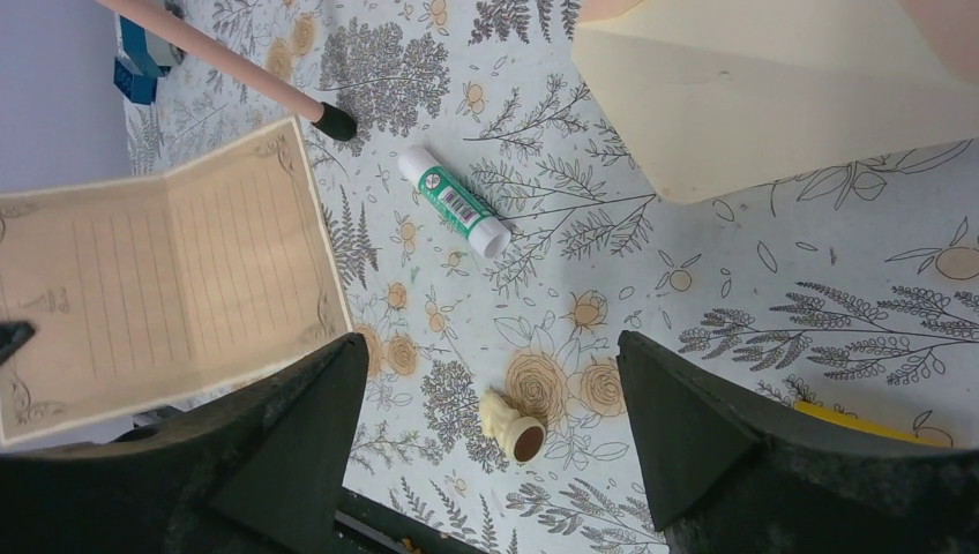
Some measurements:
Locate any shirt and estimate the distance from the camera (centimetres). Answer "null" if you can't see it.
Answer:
null
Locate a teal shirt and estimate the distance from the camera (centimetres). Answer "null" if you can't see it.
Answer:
null
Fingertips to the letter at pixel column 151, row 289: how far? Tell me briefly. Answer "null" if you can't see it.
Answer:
Straight-line range from the fingertips to the letter at pixel column 151, row 289: 34.1 cm.
